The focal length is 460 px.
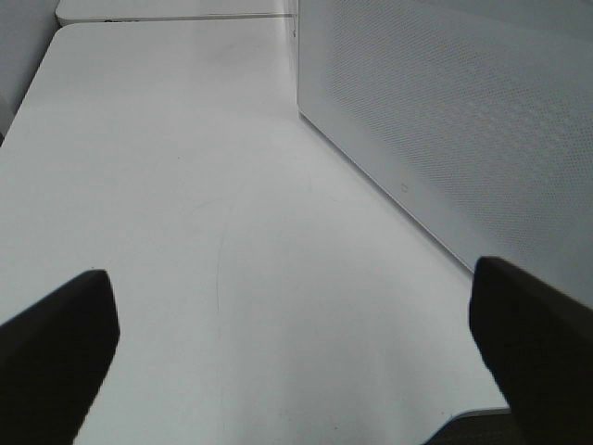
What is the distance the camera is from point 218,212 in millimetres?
455

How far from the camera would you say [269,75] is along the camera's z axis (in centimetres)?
60.2

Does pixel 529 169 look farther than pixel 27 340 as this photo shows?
Yes

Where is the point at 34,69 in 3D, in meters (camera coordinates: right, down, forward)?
(-0.351, -0.180, 0.623)

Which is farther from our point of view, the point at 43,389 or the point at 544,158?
the point at 544,158

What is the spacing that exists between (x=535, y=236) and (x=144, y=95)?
1.525 ft

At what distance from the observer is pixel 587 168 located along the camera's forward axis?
0.27 m

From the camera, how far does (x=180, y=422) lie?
33.1 cm

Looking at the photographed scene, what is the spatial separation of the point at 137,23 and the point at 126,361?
51.6 cm

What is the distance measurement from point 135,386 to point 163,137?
0.914 feet

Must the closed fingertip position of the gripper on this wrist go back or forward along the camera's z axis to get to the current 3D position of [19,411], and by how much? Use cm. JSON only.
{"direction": "back", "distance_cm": 4.2}

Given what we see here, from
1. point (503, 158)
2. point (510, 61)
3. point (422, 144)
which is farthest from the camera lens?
point (422, 144)

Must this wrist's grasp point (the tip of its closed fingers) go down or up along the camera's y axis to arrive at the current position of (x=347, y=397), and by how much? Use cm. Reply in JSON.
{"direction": "down", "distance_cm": 11.3}

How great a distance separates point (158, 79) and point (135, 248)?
26.6 cm

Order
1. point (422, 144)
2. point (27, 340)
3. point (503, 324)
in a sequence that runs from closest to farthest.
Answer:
point (27, 340), point (503, 324), point (422, 144)

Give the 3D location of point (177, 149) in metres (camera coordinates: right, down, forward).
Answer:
(-0.131, -0.059, 0.512)

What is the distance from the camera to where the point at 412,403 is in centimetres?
34.0

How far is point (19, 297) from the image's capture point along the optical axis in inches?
15.54

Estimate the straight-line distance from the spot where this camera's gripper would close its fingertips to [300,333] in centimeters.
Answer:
26.4

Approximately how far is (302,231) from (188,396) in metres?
0.17

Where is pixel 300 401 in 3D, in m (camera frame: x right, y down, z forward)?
(0.004, 0.147, 0.340)

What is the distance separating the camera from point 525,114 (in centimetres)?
28.6

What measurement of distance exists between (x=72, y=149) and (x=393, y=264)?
14.48 inches

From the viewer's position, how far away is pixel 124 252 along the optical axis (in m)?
0.42

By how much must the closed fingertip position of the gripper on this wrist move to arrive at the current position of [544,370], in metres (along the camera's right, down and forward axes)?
(0.051, 0.003, -0.026)

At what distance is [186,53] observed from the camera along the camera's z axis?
63.3cm
